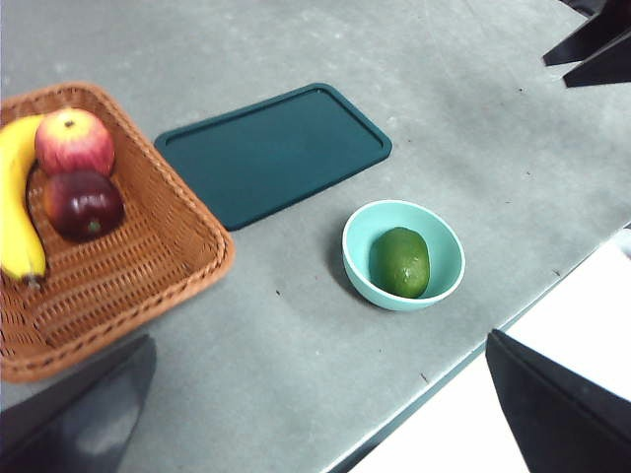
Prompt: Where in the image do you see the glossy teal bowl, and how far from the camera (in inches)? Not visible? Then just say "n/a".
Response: (x=362, y=228), 18.3 inches

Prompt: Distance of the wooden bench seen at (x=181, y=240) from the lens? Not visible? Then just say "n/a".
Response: n/a

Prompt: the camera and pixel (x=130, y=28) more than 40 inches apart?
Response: no

